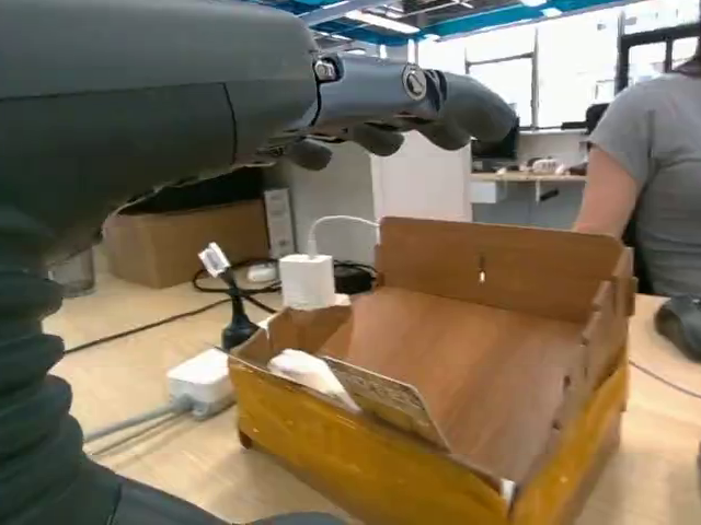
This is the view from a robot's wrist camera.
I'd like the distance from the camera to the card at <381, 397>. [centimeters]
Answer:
20.8 centimetres
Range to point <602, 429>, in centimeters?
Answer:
25.3 centimetres
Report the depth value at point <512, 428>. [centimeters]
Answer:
24.9 centimetres
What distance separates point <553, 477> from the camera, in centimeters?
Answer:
20.4 centimetres
